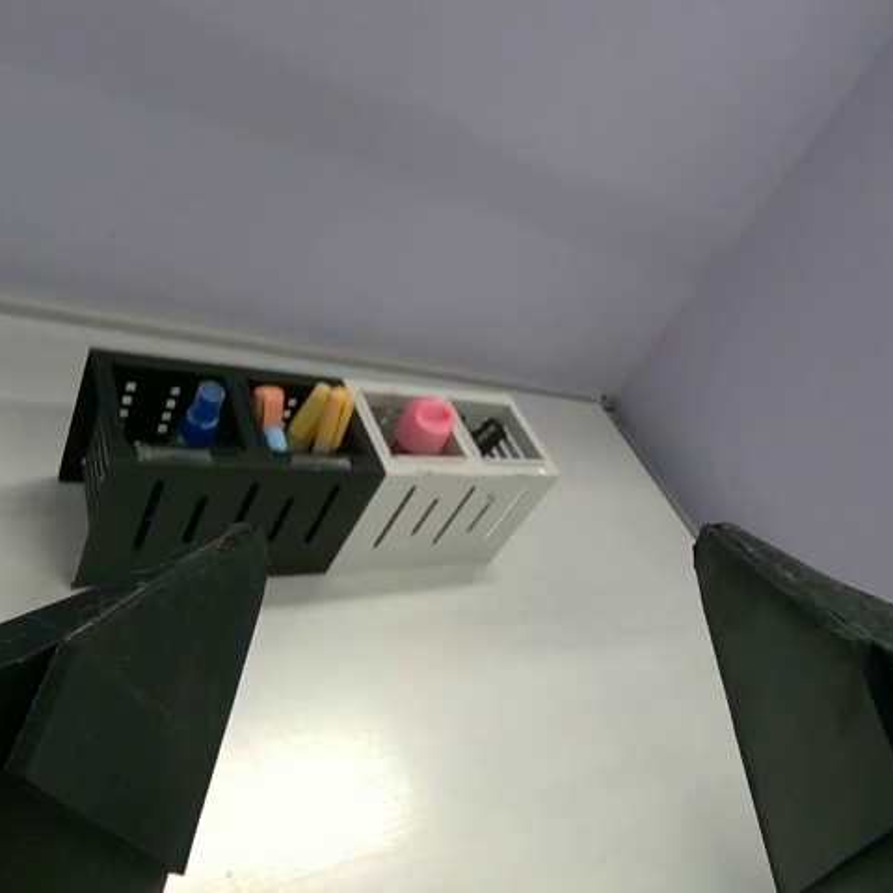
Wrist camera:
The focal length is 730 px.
> The pink marker near (x=425, y=426) — how wide is it in reality? [inches] Leave out the unit.
1.7
> How far does the yellow marker near (x=302, y=432) lie from the point of view of this shot? [inches] Leave out the unit.
22.2
> What's the depth to the pink marker near (x=425, y=426)? [inches] Leave out the unit.
22.6
